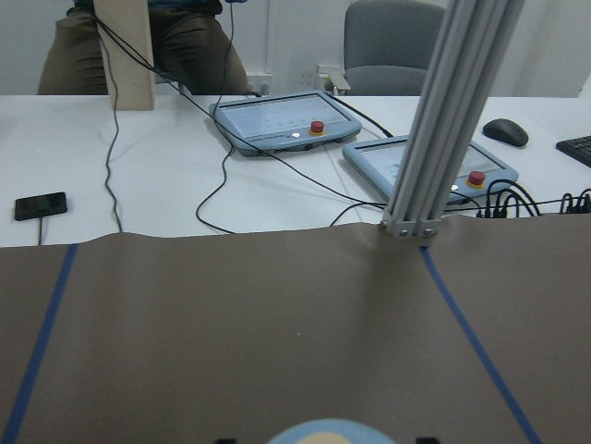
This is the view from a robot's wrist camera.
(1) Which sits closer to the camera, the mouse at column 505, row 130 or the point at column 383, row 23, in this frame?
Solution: The mouse at column 505, row 130 is nearer.
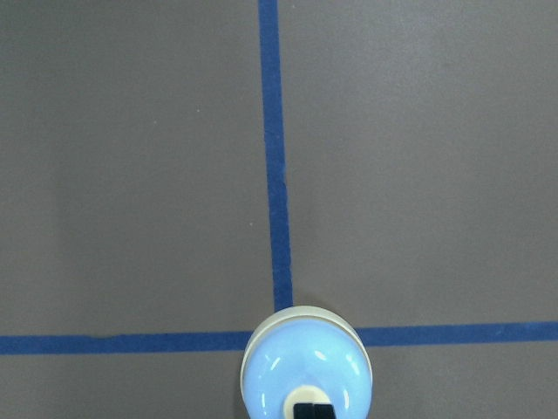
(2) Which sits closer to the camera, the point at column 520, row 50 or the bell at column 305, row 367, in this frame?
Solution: The bell at column 305, row 367 is nearer.
